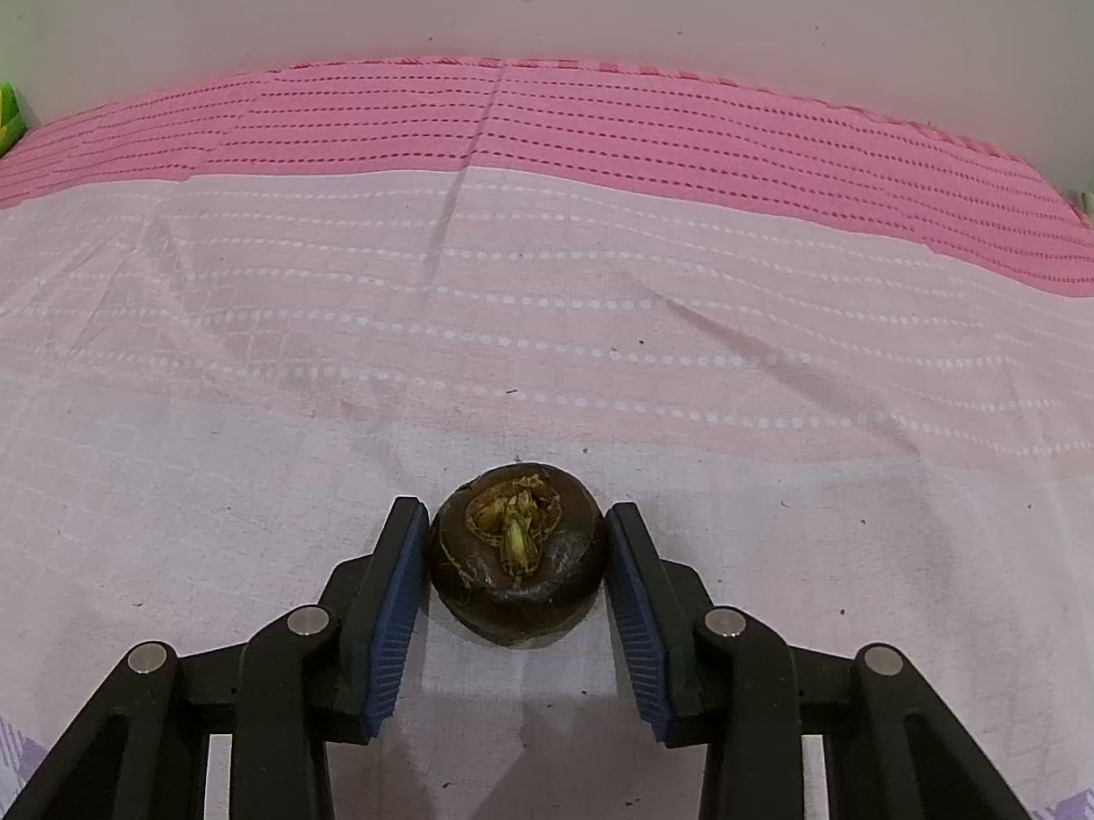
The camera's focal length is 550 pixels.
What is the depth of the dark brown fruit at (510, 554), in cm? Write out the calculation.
Physical size: about 3.6 cm
Edges: (432, 581), (602, 524)
Apparent size = sqrt((602 - 432)^2 + (581 - 524)^2) = 179 px
Distance = focal length * physical size / apparent size = 550 * 3.6 / 179 = 11.1 cm
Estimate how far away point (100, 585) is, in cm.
10.7
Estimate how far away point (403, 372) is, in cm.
15.3
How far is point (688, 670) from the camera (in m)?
0.067
